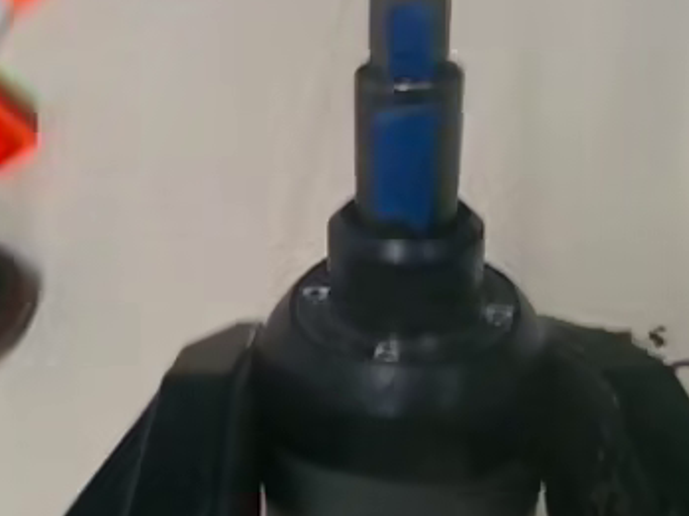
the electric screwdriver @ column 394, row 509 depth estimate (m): 0.08
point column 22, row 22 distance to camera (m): 0.53
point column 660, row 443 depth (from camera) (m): 0.07
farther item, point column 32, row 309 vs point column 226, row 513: point column 32, row 309
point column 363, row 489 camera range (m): 0.08
